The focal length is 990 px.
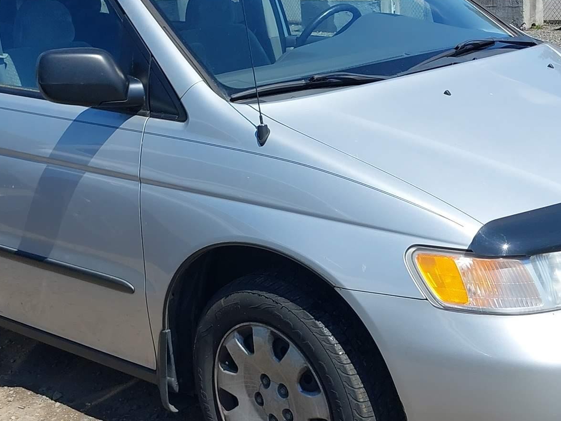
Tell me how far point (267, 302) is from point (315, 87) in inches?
29.1

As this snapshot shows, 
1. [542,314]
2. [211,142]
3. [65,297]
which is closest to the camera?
[542,314]

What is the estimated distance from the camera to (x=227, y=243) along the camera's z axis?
2987mm

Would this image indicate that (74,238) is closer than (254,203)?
No

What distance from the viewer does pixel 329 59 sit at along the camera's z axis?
134 inches

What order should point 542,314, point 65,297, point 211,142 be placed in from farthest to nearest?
point 65,297 → point 211,142 → point 542,314

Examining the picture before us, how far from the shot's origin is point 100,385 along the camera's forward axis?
13.6 feet

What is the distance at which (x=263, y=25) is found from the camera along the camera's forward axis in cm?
354

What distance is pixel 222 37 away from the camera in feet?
10.9

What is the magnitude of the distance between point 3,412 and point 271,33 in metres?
1.85

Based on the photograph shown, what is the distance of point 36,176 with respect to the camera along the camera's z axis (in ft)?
11.6

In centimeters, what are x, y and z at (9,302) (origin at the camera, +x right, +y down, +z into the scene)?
(-107, 36, 390)

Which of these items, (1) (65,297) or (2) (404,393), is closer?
(2) (404,393)

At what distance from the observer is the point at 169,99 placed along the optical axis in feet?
10.4

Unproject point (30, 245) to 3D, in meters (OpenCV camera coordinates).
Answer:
(-0.93, 0.13, 3.66)

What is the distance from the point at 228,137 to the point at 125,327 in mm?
841

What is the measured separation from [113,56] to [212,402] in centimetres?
121

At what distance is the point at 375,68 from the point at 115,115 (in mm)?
890

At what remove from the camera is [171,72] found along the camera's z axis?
318 cm

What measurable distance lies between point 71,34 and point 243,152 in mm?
992

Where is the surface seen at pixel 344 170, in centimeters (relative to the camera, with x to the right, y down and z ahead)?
(18, -11, 277)

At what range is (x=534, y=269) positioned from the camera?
255cm
